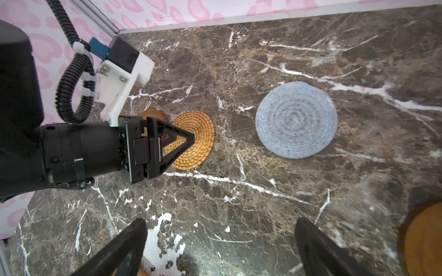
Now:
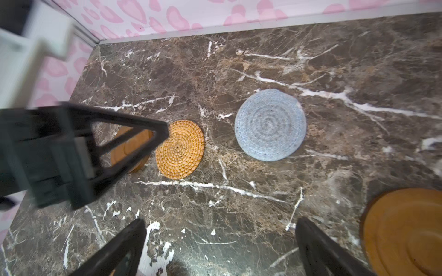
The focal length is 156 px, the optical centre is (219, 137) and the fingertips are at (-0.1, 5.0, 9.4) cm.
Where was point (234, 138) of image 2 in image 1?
[254, 132]
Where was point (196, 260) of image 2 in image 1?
[208, 256]
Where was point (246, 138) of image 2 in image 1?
[268, 132]
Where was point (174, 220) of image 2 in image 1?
[186, 213]
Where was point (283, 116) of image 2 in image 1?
[310, 111]
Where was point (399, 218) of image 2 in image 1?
out of view
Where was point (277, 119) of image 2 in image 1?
[303, 114]
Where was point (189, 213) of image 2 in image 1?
[203, 207]
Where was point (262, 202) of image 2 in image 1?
[282, 202]
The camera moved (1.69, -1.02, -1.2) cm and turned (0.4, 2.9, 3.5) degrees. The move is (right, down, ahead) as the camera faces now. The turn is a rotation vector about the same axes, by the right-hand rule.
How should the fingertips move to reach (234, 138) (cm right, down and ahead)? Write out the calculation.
In image 1: (254, 132)
Lens distortion: small
With the camera's turn undone = (254, 132) rotated by (-0.4, -2.9, -3.5) degrees = (245, 131)
Parallax in x = 245 − 234 = 11 px
Pixels from centre = 245 − 219 = 26 px
Depth = (focal length × move right − pixels from centre × move ahead) ÷ parallax = (156 × 1.69 − 26 × (-1.2)) ÷ 11 = (263.64 − (-31.2)) ÷ 11 = 294.84 ÷ 11 = 26.8 cm
Right of the camera ≈ 2.6 cm
Down from the camera ≈ 0.0 cm
Offset = (right, down, depth) − fingertips = (2.6, 0.0, 26.8) − (-0.1, 5.0, 9.4) = (2.7, -5.0, 17.4) cm
Between the fingers? no
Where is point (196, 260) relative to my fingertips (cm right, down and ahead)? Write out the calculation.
In image 1: (208, 256)
Lens distortion: small
With the camera's turn undone = (208, 256) rotated by (-0.4, -2.9, -3.5) degrees = (207, 259)
Parallax in x = 207 − 196 = 11 px
Pixels from centre = 207 − 219 = -12 px
Depth = (focal length × move right − pixels from centre × move ahead) ÷ parallax = (156 × 1.69 − (-12) × (-1.2)) ÷ 11 = (263.64 − 14.4) ÷ 11 = 249.24 ÷ 11 = 22.7 cm
Right of the camera ≈ -3.3 cm
Down from the camera ≈ 16.7 cm
Offset = (right, down, depth) − fingertips = (-3.3, 16.7, 22.7) − (-0.1, 5.0, 9.4) = (-3.2, 11.7, 13.3) cm
Between the fingers? no
